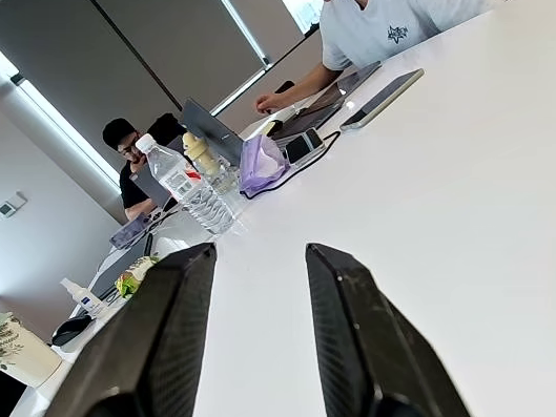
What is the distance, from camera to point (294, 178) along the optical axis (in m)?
0.624

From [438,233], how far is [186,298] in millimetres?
233

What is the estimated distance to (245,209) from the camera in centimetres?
66.9

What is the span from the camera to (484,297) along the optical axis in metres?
0.184

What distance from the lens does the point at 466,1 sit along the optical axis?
0.726 m

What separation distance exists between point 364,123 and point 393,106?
5.5cm

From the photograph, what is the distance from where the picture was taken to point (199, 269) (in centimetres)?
8.1

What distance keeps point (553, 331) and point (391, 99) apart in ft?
1.785

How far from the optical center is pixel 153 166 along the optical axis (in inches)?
23.30

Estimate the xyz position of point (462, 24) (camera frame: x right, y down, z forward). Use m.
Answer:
(0.399, -0.394, 0.735)

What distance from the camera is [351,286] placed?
0.068 m

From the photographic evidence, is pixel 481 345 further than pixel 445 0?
No

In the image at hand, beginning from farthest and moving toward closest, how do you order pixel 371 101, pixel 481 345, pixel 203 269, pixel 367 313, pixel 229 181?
1. pixel 229 181
2. pixel 371 101
3. pixel 481 345
4. pixel 203 269
5. pixel 367 313

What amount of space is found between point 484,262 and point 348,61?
1027 mm

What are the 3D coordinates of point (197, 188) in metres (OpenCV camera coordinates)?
(-0.155, -0.038, 0.612)

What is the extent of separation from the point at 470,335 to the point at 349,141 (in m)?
0.461

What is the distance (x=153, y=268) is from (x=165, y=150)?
0.563m

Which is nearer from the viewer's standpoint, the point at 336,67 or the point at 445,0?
the point at 445,0

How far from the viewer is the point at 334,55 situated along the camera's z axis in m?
1.095

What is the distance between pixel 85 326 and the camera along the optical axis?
2.348 feet

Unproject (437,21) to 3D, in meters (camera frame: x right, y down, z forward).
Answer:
(0.370, -0.431, 0.791)

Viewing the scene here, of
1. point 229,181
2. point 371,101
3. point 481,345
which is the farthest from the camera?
point 229,181

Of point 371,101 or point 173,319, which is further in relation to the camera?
point 371,101
